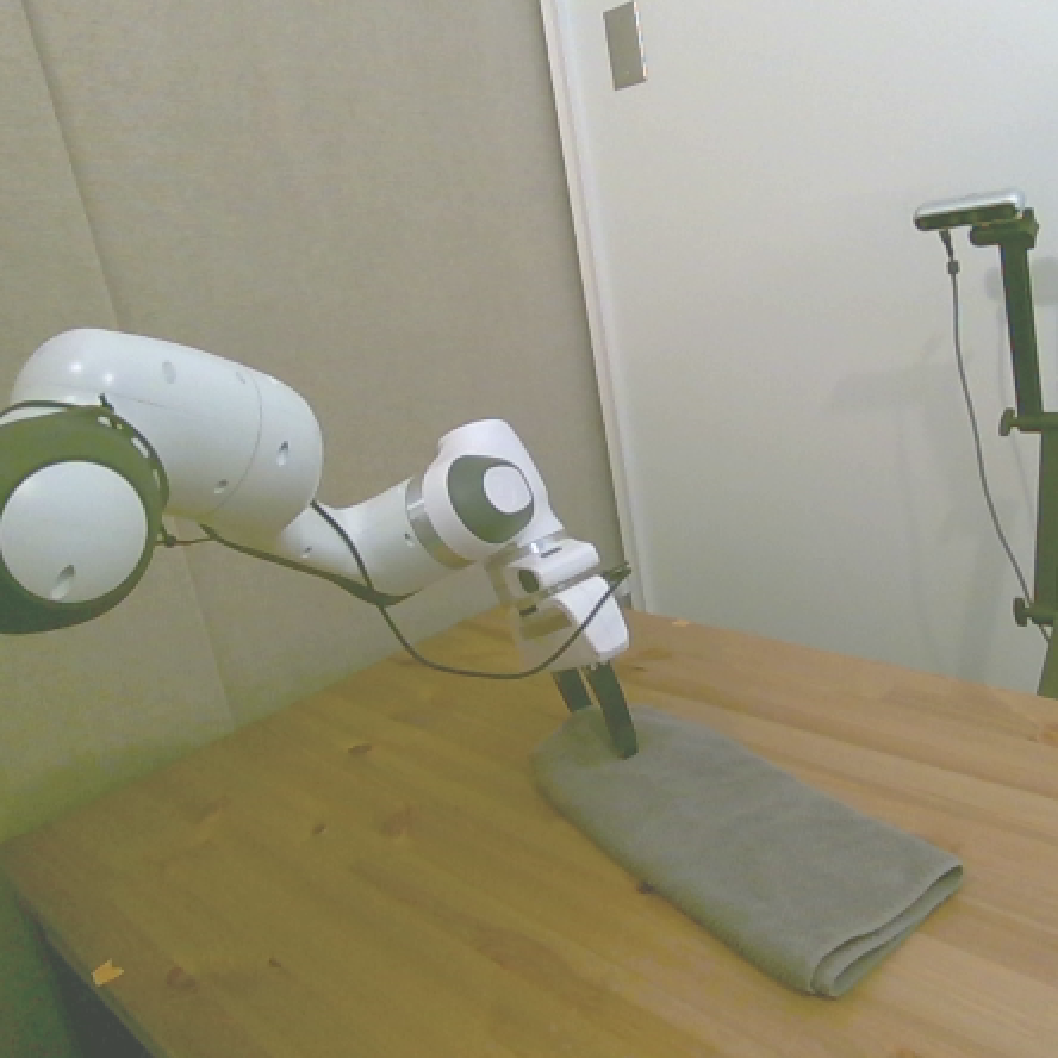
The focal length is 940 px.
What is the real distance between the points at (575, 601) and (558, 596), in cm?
1.6
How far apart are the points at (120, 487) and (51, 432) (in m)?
0.039
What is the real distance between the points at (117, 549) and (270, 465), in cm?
15.1
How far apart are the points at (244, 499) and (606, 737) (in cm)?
47.7
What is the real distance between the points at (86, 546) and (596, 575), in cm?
46.7
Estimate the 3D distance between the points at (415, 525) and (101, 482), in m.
0.356
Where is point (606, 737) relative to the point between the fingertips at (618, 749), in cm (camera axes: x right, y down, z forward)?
-1.4, -0.3, 3.3
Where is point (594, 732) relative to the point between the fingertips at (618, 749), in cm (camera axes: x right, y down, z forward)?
-2.6, -0.9, 2.9
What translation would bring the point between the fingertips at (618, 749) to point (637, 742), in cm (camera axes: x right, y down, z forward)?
2.0, -1.6, -3.4
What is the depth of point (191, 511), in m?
0.596
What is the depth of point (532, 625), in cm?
94.7
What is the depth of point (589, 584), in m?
0.851
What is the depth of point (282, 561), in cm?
76.1
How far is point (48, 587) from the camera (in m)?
0.439
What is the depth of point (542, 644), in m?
0.937
